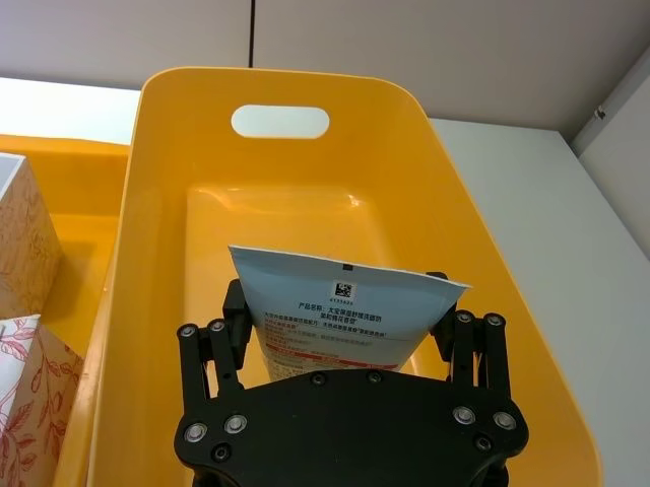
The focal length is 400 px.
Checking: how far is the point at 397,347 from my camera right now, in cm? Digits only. 15.5
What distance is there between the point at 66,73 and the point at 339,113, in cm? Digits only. 28.1
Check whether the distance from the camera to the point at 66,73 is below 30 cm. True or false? false
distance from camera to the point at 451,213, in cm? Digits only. 26.8
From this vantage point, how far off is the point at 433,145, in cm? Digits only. 28.9
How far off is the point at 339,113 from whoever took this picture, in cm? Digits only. 32.9
